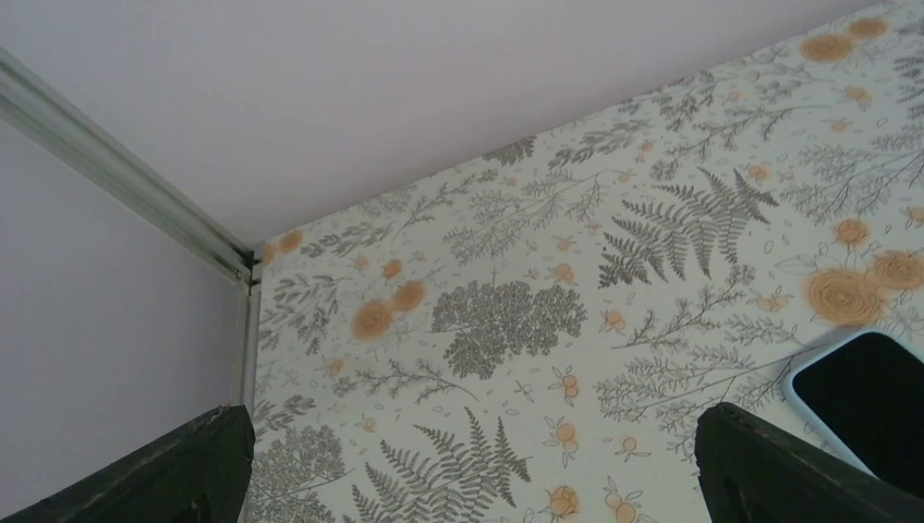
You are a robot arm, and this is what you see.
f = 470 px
To center the gripper on the phone case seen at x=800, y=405, go left or right? Right.
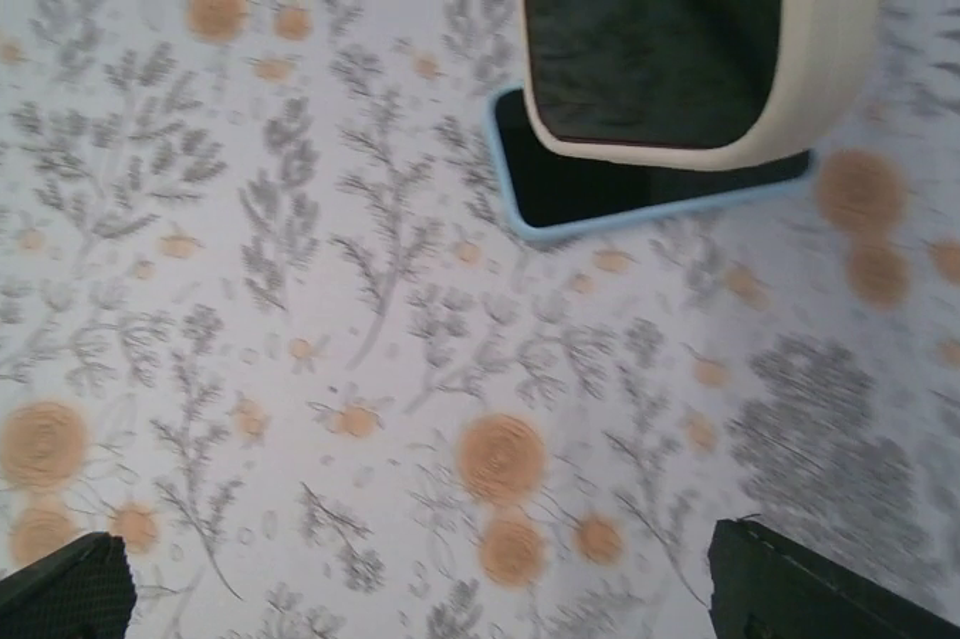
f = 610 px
To center the gripper on the cream phone case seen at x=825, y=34, go left or right? Right.
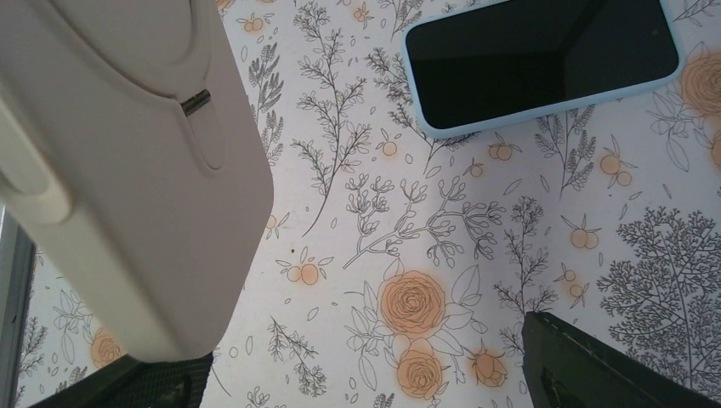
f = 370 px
To center the gripper on the phone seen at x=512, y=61, go left or right? Right.
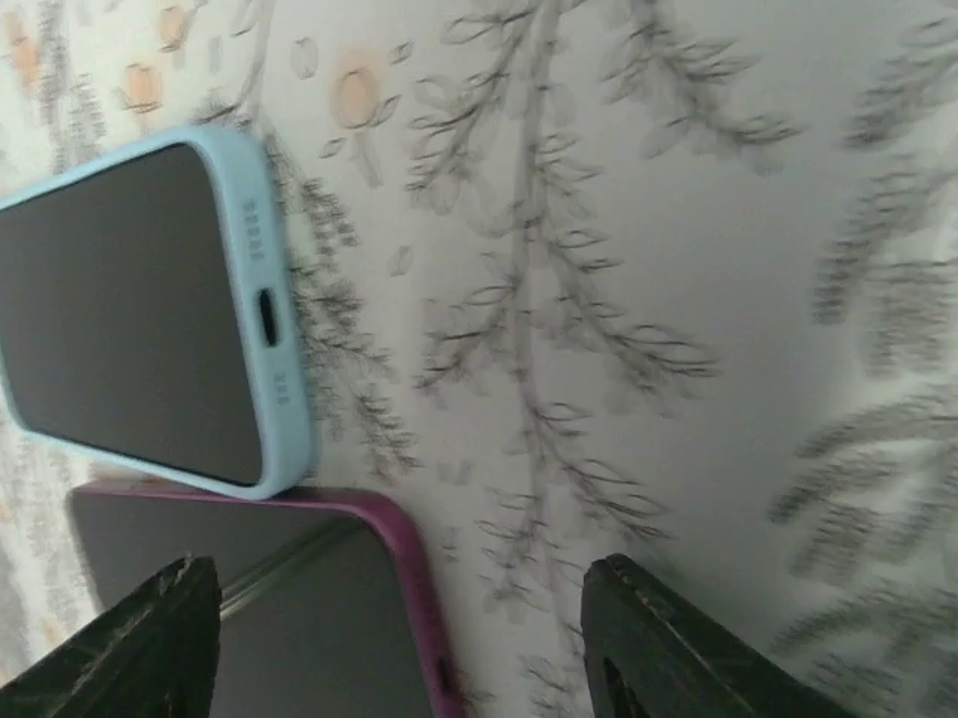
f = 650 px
To center the gripper on the phone seen at x=130, y=258, go left or right? Left.
